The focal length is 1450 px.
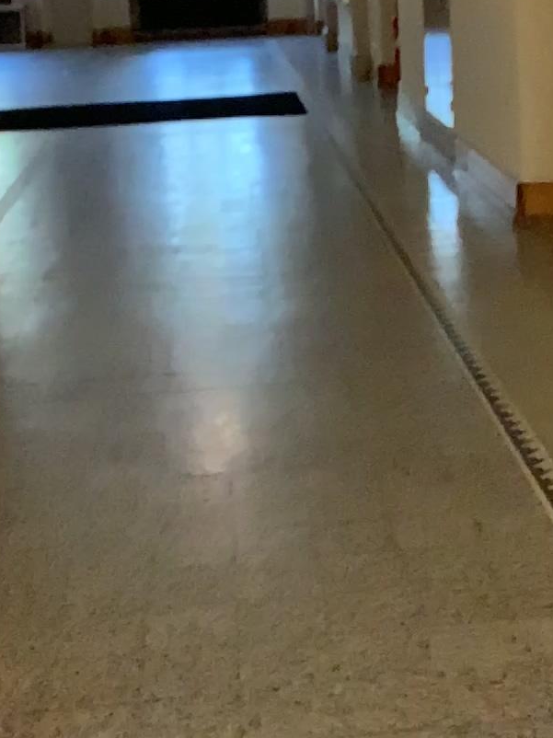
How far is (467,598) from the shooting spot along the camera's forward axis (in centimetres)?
326

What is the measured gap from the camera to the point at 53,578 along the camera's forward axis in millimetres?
3518

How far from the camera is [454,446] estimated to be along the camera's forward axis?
13.7ft

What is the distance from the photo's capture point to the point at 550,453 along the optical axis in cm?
406

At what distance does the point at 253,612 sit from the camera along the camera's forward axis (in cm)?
328

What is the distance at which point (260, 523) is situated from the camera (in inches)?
148
